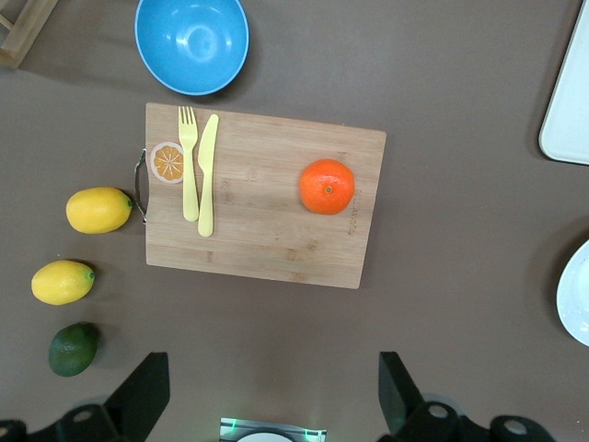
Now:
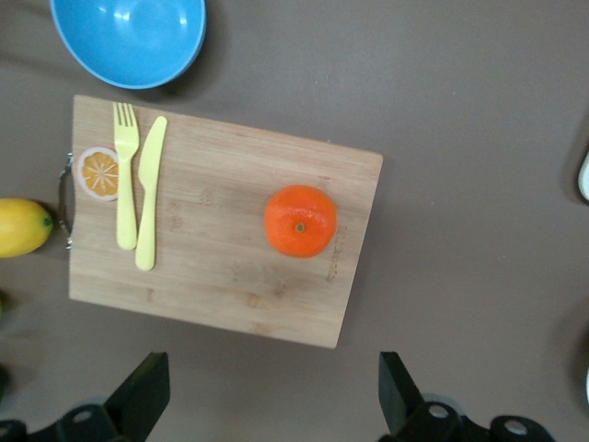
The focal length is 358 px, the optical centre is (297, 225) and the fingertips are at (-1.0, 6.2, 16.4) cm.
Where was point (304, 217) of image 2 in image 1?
[331, 182]
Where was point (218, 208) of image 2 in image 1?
[261, 183]
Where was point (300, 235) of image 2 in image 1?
[329, 195]
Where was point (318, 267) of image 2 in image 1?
[341, 224]
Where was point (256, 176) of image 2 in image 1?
[289, 155]
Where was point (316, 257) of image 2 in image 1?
[340, 214]
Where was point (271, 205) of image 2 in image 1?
[304, 175]
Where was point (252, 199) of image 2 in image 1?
[287, 173]
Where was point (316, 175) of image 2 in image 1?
[335, 151]
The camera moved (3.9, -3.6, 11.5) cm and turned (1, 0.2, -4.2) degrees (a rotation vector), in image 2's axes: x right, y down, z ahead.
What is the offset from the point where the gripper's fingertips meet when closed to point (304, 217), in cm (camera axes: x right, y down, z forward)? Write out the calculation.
Match in image 1: (331, 182)
Lens distortion: small
Without the rotation = (331, 182) rotated by (-1, -0.2, 4.2) degrees = (333, 191)
Shift in x = 333 - 304 = 29 px
Pixels from centre = 333 - 297 = 36 px
Depth = (focal length * move right - pixels from centre * move ahead) / shift = (358 * 3.9 - 36 * 11.5) / 29 = (1396.2 - 414) / 29 = 982.2 / 29 = 33.9 cm
Right of the camera = (x - centre x) * depth / focal length = (304 - 297) * 33.9 / 358 = 0.7 cm
Down from the camera = (y - centre y) * depth / focal length = (217 - 225) * 33.9 / 358 = -0.8 cm
From the fingertips = (right, down, depth) - fingertips = (0.7, -0.8, 33.9) - (-1.0, 6.2, 16.4) = (1.7, -7.0, 17.5) cm
Would the fingertips close on that exact spot? no
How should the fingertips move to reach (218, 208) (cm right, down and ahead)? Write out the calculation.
Match in image 1: (261, 183)
Lens distortion: small
Without the rotation = (261, 183) rotated by (-1, -0.2, 4.2) degrees = (263, 187)
Shift in x = 263 - 218 = 45 px
Pixels from centre = 263 - 297 = -34 px
Depth = (focal length * move right - pixels from centre * move ahead) / shift = (358 * 3.9 - (-34) * 11.5) / 45 = (1396.2 - (-391)) / 45 = 1787.2 / 45 = 39.7 cm
Right of the camera = (x - centre x) * depth / focal length = (218 - 297) * 39.7 / 358 = -8.8 cm
Down from the camera = (y - centre y) * depth / focal length = (208 - 225) * 39.7 / 358 = -1.9 cm
From the fingertips = (right, down, depth) - fingertips = (-8.8, -1.9, 39.7) - (-1.0, 6.2, 16.4) = (-7.8, -8.1, 23.3) cm
Would the fingertips close on that exact spot? no
